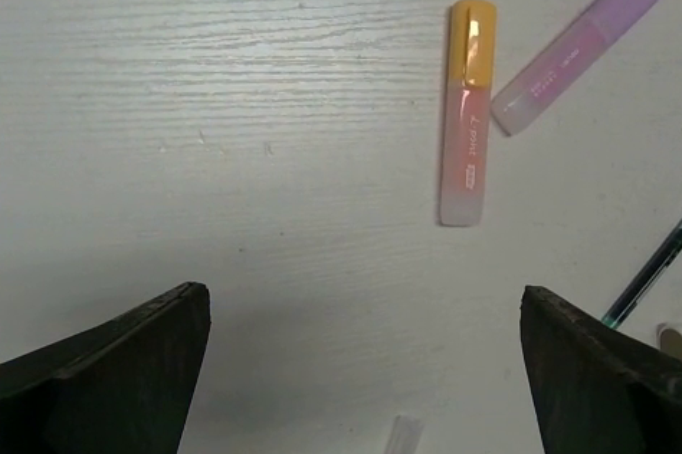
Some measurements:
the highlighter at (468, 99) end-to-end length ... 4.6 in.
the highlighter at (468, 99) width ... 0.9 in.
